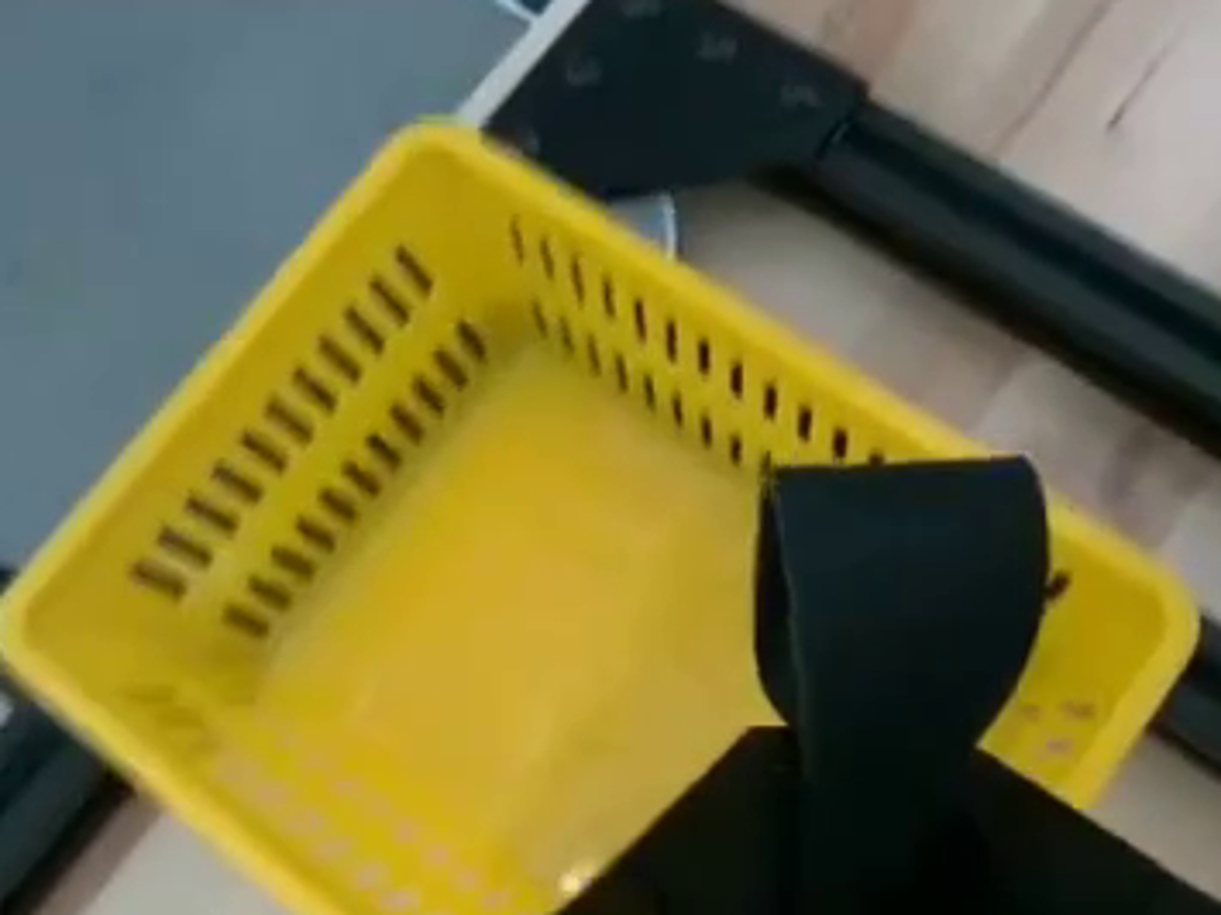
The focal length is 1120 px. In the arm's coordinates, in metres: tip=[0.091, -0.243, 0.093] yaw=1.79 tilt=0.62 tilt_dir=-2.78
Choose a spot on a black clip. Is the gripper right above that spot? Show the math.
Black clip: at (895, 614)
Spot straight below the gripper: (850, 768)
Offset right in the image ≈ 0.004 m
Offset up in the image ≈ 0.007 m
Image right, in the arm's axes = (cos(yaw), sin(yaw)) = (cos(1.79), sin(1.79)) = (-0.217, 0.976)
Image up, in the arm's axes = (-sin(yaw), cos(yaw)) = (-0.976, -0.217)
Move = offset right × image right + offset up × image up = 0.004 × (-0.217, 0.976) + 0.007 × (-0.976, -0.217) = (-0.008, 0.002) m
New position = tip + move = (0.091, -0.243) + (-0.008, 0.002) = (0.083, -0.241) m
Distance to move = √((-0.008)² + 0.002²) = 0.008 m
Lined up (within 0.02 m)? 0.008 < 0.02, so yes
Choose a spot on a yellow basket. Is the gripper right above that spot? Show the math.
Yellow basket: at (507, 614)
Spot straight below the gripper: (850, 768)
Offset right in the image ≈ -0.069 m
Offset up in the image ≈ 0.040 m
Image right, in the arm's axes = (cos(yaw), sin(yaw)) = (cos(1.79), sin(1.79)) = (-0.217, 0.976)
Image up, in the arm's axes = (-sin(yaw), cos(yaw)) = (-0.976, -0.217)
Move = offset right × image right + offset up × image up = -0.069 × (-0.217, 0.976) + 0.040 × (-0.976, -0.217) = (-0.024, -0.076) m
New position = tip + move = (0.091, -0.243) + (-0.024, -0.076) = (0.067, -0.319) m
Distance to move = √((-0.024)² + (-0.076)²) = 0.080 m
Lined up (within 0.02 m)? 0.080 ≥ 0.02, so no
